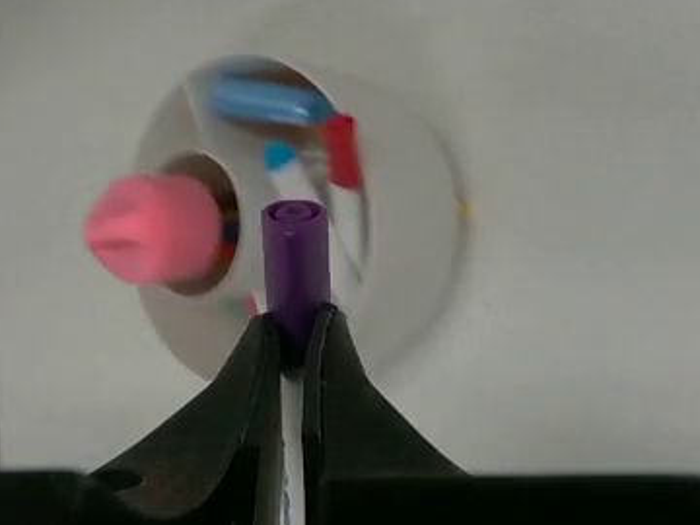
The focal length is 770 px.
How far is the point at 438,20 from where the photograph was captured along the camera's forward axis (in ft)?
1.228

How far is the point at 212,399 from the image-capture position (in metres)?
0.100

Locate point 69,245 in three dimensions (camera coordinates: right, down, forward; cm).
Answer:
(-20.8, -1.2, 56.2)

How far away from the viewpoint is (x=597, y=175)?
1.094ft

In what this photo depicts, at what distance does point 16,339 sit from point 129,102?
229mm

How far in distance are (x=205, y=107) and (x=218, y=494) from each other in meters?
0.295

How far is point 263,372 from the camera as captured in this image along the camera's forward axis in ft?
0.363

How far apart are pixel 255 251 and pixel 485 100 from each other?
137 millimetres

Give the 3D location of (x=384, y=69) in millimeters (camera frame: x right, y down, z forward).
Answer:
(17, -100, 395)

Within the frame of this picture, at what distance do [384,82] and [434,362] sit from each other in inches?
5.71

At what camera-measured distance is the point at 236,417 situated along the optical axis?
0.306 ft

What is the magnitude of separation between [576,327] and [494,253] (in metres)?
0.050

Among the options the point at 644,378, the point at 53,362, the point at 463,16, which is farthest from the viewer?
the point at 53,362

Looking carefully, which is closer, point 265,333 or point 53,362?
point 265,333

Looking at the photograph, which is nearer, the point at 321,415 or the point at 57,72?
the point at 321,415

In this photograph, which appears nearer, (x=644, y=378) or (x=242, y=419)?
(x=242, y=419)

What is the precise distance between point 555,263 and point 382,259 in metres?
0.097

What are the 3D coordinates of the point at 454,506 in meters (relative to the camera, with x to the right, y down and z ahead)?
(0.004, 0.010, 0.033)

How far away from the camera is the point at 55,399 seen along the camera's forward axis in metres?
0.583

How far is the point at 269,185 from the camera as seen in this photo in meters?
0.299

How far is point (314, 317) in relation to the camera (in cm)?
13.8

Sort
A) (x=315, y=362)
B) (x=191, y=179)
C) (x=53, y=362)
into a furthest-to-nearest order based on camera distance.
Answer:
1. (x=53, y=362)
2. (x=191, y=179)
3. (x=315, y=362)

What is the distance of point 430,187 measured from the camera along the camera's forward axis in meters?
0.338
